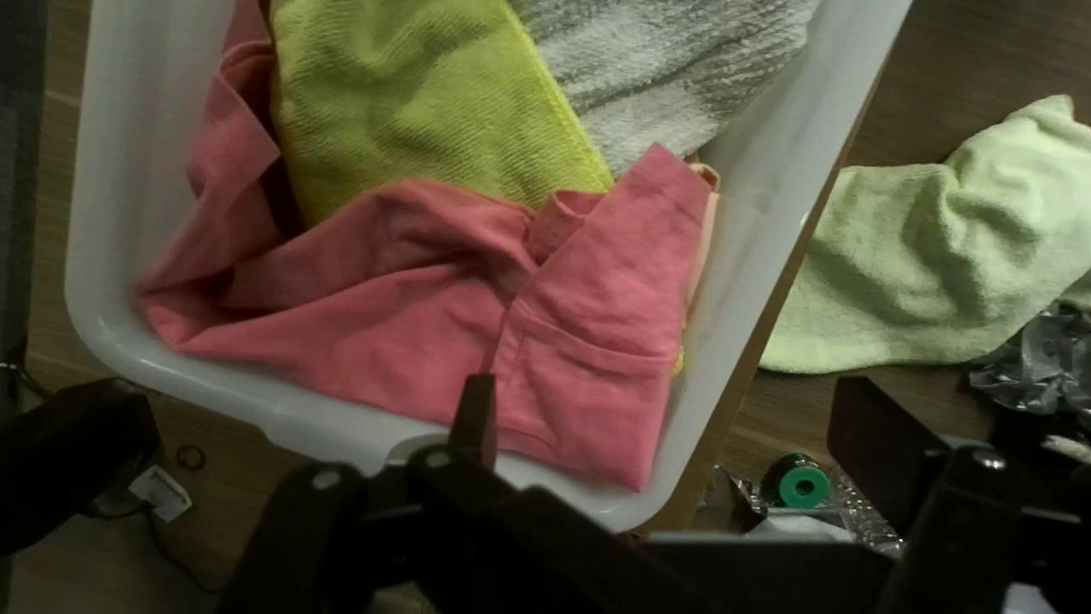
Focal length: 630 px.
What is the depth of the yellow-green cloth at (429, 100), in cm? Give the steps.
Real span: about 11.5 cm
Endpoints: (273, 114), (560, 89)
Span in the image = sqrt((560 - 273)^2 + (114 - 89)^2) = 288 px
Distance = focal length * real span / span in the image = 630 * 11.5 / 288 = 25.2 cm
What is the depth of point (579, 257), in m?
0.240
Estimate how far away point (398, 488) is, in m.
0.113
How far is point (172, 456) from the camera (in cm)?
69.8
